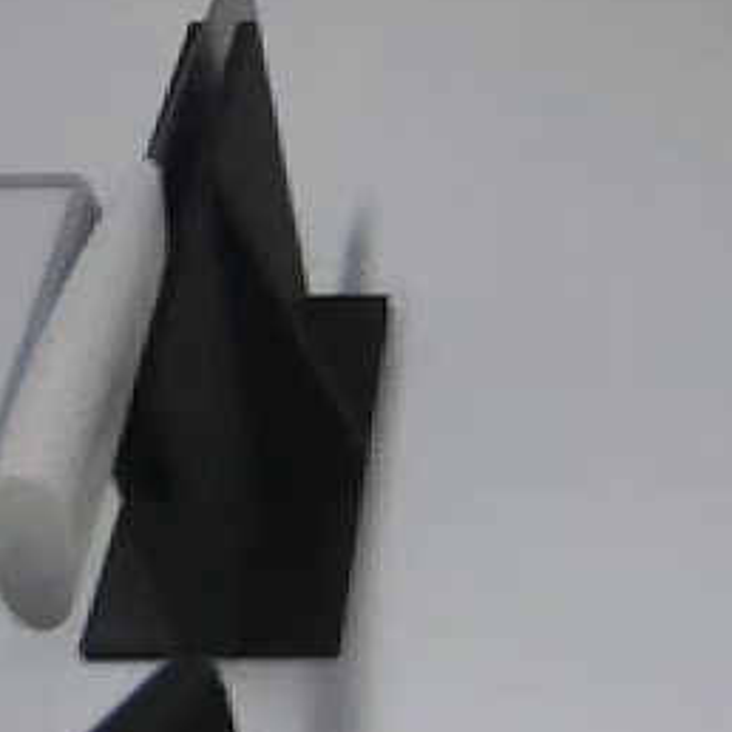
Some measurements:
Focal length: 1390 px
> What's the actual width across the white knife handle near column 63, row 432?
0.023m
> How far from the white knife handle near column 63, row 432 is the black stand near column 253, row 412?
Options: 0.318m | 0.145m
0.145m
